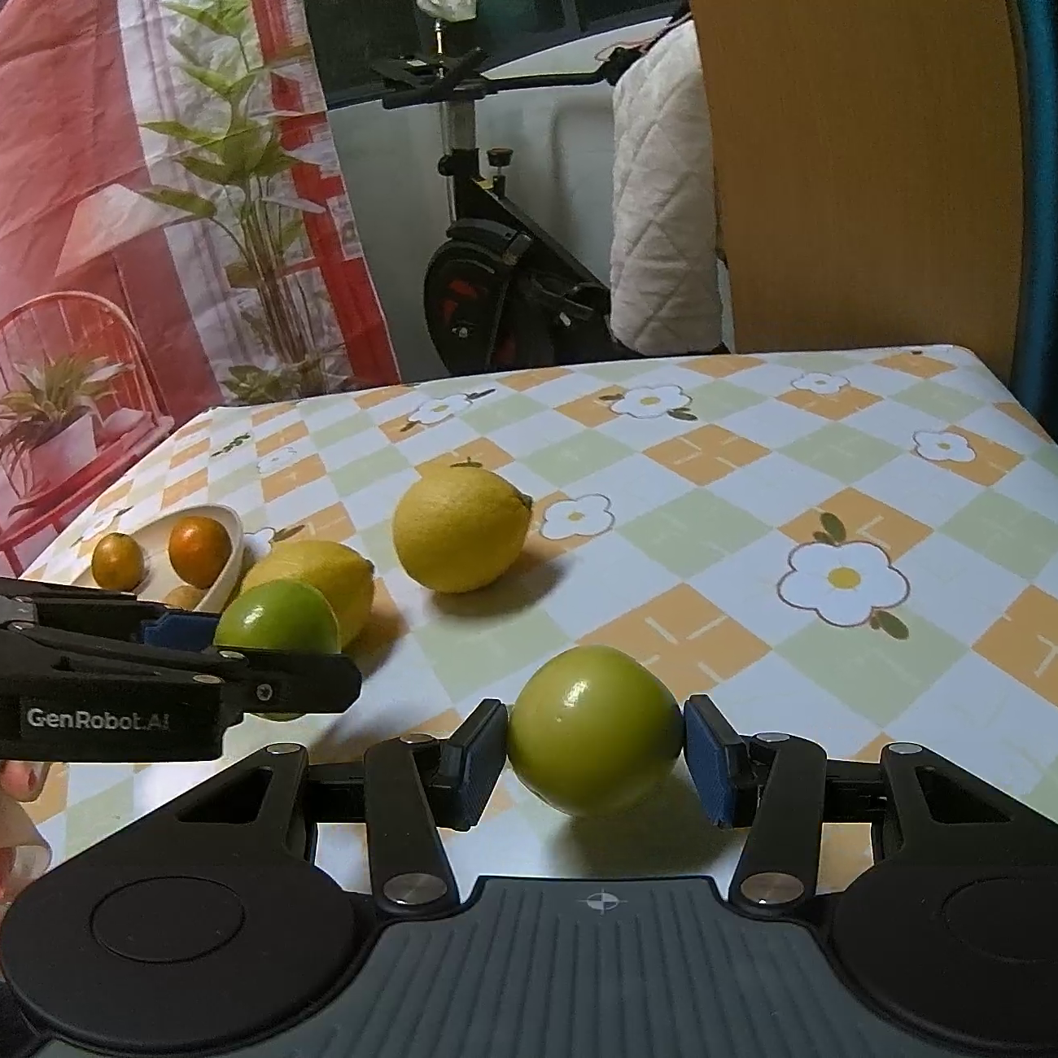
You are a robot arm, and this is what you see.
### Which way, left or right in the image, would the orange seen at x=199, y=545 be shoved if the green apple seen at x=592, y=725 were pushed straight into it?
Options: left | right
left

### If you crop this photo a little at a time from the bottom edge, which of the green apple or the orange seen at x=199, y=545 gets cut off first?
Options: the green apple | the orange
the green apple

### In a left-right mirrored copy of the photo, which side of the orange seen at x=199, y=545 is the green apple on, left or right?
Options: left | right
left

### A horizontal line sweeps up the photo from the bottom edge. Which of the lemon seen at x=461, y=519 or the green apple does it touch first?
Options: the lemon | the green apple
the green apple

